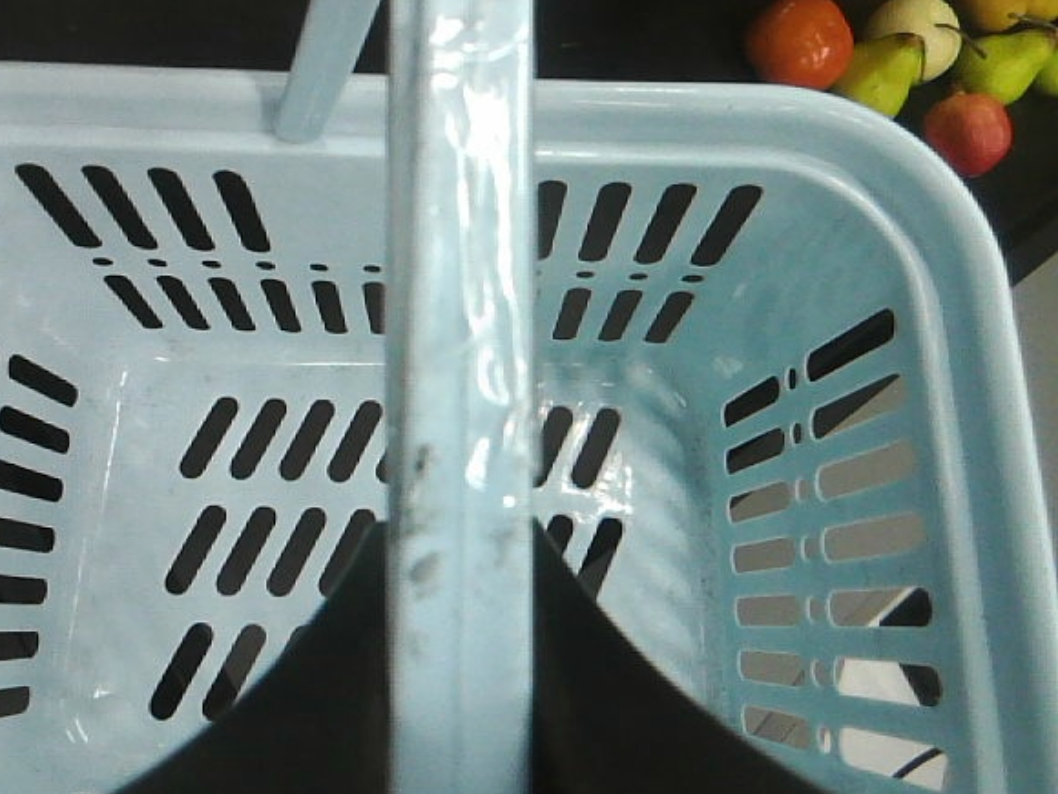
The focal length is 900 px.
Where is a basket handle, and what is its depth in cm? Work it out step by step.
Position in the image: (351, 10)
Opposite edges: (301, 37), (359, 54)
Span in pixels = sqrt((359 - 301)**2 + (54 - 37)**2) = 60 px
True span ~ 1.2 cm
Distance = focal length * true span / span in pixels = 900 * 1.2 / 60 = 18.0 cm
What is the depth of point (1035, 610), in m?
0.17
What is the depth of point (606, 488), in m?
0.32
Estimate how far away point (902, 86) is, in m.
0.70
